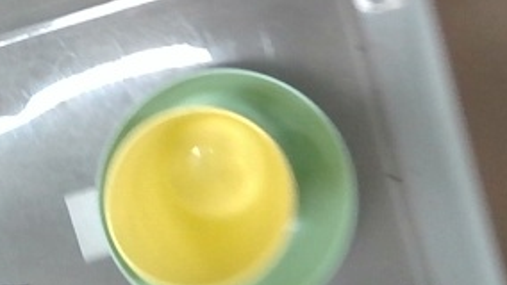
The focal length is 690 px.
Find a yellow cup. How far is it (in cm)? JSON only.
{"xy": [199, 187], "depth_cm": 30.0}
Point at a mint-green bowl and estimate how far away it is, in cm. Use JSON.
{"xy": [311, 139], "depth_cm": 32.1}
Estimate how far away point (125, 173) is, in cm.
28.1
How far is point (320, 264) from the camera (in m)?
0.320
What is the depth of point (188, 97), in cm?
32.9
